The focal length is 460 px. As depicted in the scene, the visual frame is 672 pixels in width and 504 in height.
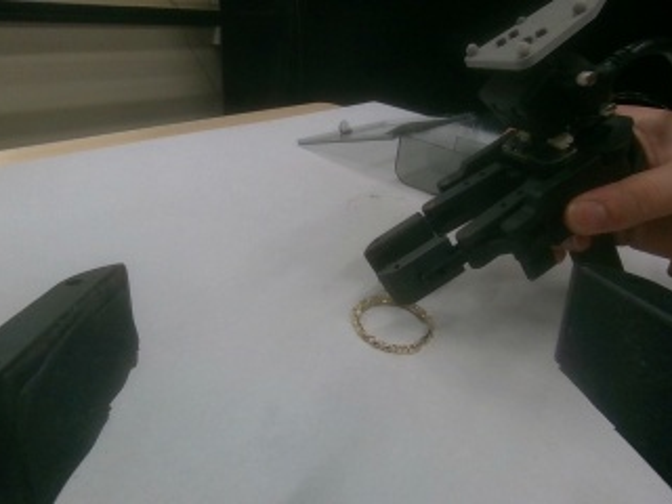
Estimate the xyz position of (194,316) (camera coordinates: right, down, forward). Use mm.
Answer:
(-74, 33, 233)

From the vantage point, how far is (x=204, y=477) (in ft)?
0.52

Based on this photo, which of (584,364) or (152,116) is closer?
(584,364)

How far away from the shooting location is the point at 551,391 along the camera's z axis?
0.22m

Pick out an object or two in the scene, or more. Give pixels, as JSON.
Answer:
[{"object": "thin gold bracelet", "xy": [393, 324]}, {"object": "clear plastic compartment box", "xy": [427, 158]}]

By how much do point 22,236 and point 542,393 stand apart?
1.016 ft

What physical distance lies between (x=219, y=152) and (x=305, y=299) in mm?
247

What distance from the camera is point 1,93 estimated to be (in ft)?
3.94

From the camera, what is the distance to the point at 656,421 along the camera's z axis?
0.07 metres

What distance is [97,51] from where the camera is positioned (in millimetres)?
1344

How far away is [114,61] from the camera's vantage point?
139.2 centimetres

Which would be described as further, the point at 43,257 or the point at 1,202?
the point at 1,202

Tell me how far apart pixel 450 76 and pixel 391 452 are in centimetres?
89.5

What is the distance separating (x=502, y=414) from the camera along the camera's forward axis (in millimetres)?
205

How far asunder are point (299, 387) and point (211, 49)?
169.8cm

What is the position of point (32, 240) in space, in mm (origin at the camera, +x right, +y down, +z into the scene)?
(-190, -7, 271)

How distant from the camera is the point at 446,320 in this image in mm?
259

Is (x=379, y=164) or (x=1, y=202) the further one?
(x=379, y=164)
